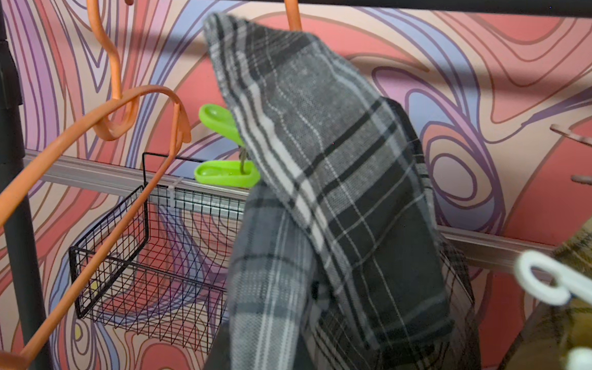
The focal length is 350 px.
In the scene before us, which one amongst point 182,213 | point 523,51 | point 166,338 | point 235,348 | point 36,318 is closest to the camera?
point 235,348

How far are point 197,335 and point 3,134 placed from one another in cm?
45.9

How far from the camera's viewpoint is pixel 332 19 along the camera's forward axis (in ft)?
1.394

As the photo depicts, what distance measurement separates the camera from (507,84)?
424mm

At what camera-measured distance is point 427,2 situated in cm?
17.1

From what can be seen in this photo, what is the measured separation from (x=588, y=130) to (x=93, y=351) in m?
0.836

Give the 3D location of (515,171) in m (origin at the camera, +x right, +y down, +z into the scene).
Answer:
(0.268, -0.019, 0.457)

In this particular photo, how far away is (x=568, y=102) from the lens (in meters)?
0.422

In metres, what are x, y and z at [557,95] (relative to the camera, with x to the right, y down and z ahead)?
(0.298, -0.099, 0.421)

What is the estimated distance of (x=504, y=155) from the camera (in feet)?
1.486

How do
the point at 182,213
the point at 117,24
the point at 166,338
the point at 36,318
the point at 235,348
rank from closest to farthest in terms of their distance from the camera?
the point at 235,348
the point at 36,318
the point at 117,24
the point at 182,213
the point at 166,338

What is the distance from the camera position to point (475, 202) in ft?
1.569

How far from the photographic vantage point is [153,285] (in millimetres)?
594

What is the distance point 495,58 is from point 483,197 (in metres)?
0.163

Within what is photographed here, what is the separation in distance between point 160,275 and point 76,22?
0.392m

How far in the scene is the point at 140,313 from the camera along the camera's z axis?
617 millimetres

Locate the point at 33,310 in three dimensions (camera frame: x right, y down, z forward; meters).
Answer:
(-0.261, 0.115, 0.332)

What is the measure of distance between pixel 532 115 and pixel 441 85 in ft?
0.352

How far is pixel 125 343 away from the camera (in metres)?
0.645

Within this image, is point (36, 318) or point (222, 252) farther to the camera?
point (222, 252)

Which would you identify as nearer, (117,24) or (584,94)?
(584,94)

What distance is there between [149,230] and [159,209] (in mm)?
43

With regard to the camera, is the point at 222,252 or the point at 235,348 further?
the point at 222,252
